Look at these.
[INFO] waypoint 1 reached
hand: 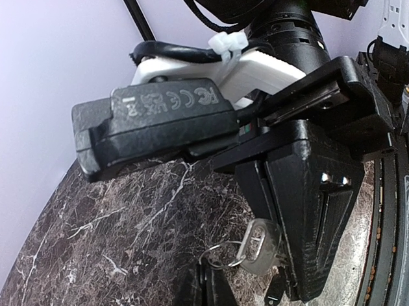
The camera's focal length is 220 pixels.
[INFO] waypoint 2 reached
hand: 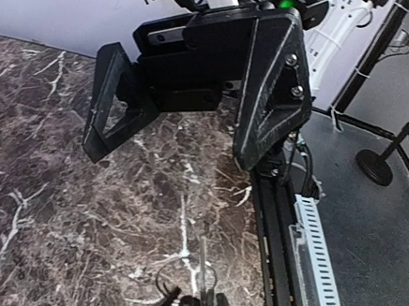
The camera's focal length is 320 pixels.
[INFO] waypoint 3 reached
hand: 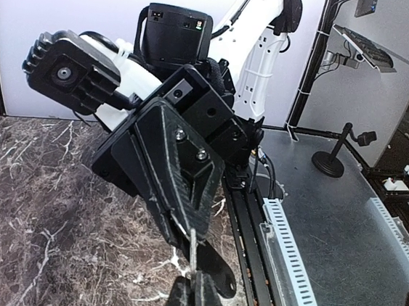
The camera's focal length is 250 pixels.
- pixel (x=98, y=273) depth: 0.332 meters.
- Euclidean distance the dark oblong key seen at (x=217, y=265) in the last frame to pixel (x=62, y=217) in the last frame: 0.389 meters.
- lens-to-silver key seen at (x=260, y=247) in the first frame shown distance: 0.089 meters.
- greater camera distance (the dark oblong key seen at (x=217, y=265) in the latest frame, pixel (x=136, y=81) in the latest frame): Pixel (x=136, y=81) in the latest frame.
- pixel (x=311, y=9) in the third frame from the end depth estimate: 0.137 meters.
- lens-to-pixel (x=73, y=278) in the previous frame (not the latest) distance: 0.327 meters.
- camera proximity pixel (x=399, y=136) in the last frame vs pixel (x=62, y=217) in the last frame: Pixel (x=62, y=217) in the last frame.
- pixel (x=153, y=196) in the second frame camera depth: 0.453 meters.
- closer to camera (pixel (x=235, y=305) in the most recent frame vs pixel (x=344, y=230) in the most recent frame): Pixel (x=235, y=305) in the most recent frame.
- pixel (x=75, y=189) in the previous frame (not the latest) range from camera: 0.413 meters.
